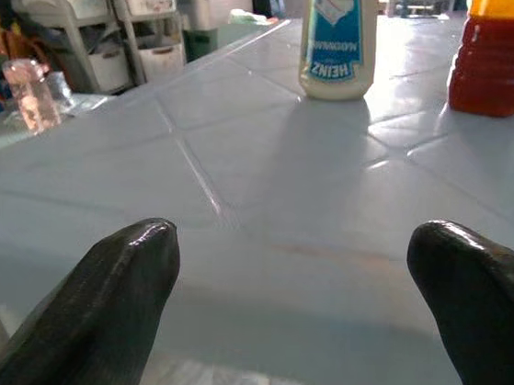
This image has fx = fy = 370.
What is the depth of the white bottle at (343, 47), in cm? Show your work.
True size ≈ 5.5 cm
Edges: (301, 46), (375, 49)
Size in pixels = √((375 − 301)² + (49 − 46)²) = 74 px
Distance = focal length × true size ÷ size in pixels = 370 × 5.5 ÷ 74 = 27.5 cm
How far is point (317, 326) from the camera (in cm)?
11.7
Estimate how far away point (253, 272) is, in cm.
13.4
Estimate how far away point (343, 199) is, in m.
0.173
